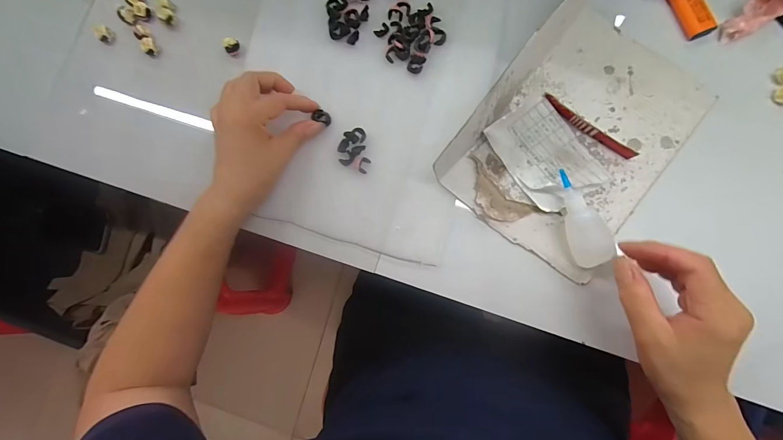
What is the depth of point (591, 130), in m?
0.34
